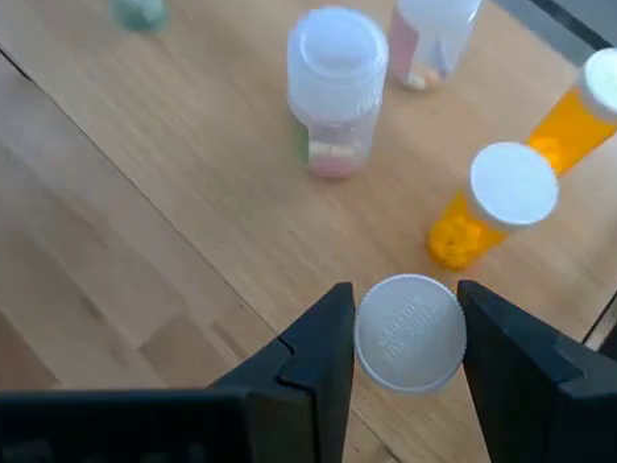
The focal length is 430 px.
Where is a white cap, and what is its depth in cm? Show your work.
Pixel: (409, 337)
Opposite edges: (410, 275), (410, 392)
Size in the image = 392 - 275 = 117 px
Real size ≈ 2.5 cm
Depth = focal length * real size / size in the image = 430 * 2.5 / 117 = 9.2 cm
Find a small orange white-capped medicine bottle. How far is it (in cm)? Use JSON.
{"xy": [506, 201], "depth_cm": 12.0}
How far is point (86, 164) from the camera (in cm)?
32.3
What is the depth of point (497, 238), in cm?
13.5
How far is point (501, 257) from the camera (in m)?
0.18
